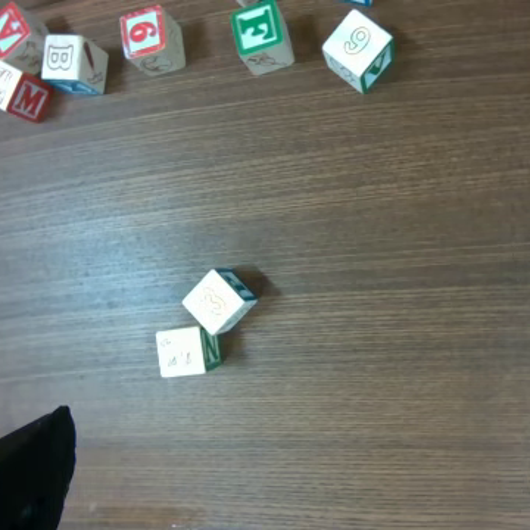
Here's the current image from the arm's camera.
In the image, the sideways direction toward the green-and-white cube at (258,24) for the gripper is left.
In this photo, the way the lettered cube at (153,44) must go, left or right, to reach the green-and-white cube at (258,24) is right.
